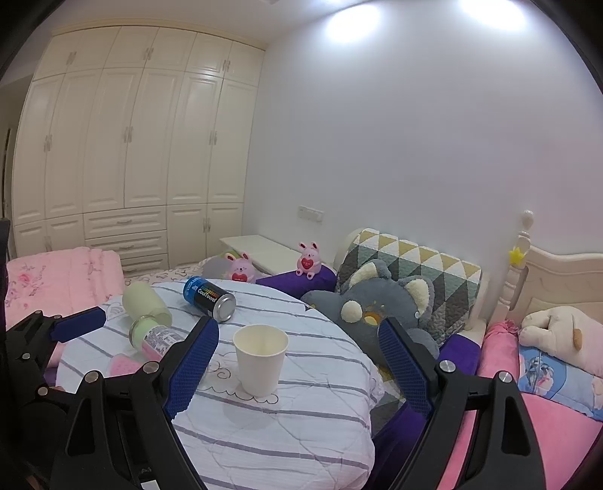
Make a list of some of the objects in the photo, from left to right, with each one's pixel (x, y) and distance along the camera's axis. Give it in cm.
blue and black can: [218, 303]; 41.9 cm
pink rabbit toy: [242, 269]; 84.0 cm
white paper cup: [260, 349]; 32.3 cm
pink rabbit toy: [309, 263]; 106.7 cm
gray plush toy: [370, 296]; 88.3 cm

